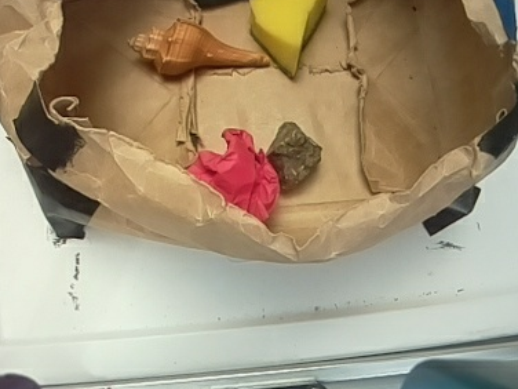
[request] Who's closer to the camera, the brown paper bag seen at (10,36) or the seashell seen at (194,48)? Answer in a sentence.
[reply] Of the brown paper bag seen at (10,36) and the seashell seen at (194,48), the lower depth value goes to the brown paper bag.
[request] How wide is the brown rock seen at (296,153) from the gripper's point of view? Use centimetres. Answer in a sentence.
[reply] A grasp on the brown rock seen at (296,153) requires a jaw opening of about 3.0 centimetres.
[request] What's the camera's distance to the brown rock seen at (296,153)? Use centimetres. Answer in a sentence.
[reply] The brown rock seen at (296,153) lies at roughly 26.2 centimetres from the camera.
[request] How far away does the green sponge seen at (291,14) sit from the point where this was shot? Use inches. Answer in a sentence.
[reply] The z-distance from the camera to the green sponge seen at (291,14) is 10.5 inches.
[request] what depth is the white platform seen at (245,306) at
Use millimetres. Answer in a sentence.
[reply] The depth of the white platform seen at (245,306) is 285 millimetres.
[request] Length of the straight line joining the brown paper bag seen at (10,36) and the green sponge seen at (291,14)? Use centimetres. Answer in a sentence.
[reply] The vector from the brown paper bag seen at (10,36) to the green sponge seen at (291,14) has a length of 15.9 centimetres.
